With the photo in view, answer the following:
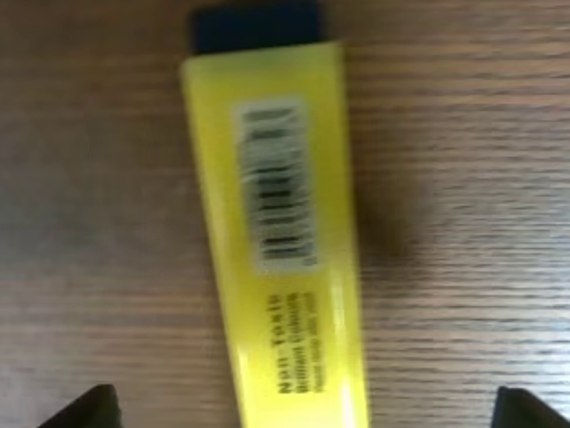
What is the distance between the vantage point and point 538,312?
0.116 metres

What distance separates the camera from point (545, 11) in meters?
0.099

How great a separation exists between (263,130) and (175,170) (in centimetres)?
2.7

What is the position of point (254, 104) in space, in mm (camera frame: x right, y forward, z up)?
(-5, 95, 18)

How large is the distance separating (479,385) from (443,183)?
0.045 meters

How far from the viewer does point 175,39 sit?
108mm

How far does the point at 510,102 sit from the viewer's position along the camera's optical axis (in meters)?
0.104

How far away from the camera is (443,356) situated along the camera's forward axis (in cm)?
12.1

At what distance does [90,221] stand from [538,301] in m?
0.091

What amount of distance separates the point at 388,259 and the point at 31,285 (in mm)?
76

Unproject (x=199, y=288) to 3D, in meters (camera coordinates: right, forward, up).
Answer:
(-0.017, 0.124, -0.015)

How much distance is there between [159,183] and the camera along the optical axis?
118 millimetres

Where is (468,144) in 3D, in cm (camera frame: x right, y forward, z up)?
(3.4, 10.7, 1.3)

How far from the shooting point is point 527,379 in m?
0.121

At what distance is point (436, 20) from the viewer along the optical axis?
102 millimetres

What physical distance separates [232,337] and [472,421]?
57 millimetres

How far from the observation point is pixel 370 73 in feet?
0.347

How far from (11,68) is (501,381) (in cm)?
11.6

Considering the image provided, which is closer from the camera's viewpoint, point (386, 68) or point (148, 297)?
point (386, 68)

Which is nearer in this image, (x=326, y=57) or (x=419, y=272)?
(x=326, y=57)
